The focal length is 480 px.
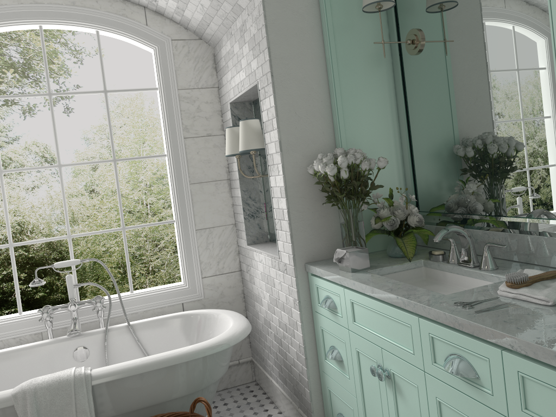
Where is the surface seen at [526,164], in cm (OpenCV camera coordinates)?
(111, -10, 215)

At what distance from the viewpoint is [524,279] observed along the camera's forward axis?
175cm

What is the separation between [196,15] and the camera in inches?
137

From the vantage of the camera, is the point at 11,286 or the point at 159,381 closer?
the point at 159,381

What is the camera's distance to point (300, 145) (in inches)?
111

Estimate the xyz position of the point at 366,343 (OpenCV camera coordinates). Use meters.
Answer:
(0.41, 0.72, 2.25)

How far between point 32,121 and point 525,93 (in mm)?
7868

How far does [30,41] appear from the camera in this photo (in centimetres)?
800

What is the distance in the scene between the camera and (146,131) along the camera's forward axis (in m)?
8.63

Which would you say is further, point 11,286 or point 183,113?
point 11,286

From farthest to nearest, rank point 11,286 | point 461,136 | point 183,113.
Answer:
point 11,286, point 183,113, point 461,136

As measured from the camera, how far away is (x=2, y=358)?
3.08 m

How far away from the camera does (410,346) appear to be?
1.92m

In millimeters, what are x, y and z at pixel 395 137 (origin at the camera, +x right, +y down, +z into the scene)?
(722, -312, 2968)

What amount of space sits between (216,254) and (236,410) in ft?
3.82

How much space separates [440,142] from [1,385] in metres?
3.08

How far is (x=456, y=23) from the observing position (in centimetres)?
243

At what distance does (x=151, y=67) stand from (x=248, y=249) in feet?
19.8

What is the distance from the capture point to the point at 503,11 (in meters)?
2.16

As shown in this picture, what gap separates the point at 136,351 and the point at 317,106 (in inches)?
82.2

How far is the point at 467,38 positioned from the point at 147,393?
2528 mm

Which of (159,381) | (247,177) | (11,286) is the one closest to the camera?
(159,381)

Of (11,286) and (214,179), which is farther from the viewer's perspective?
(11,286)
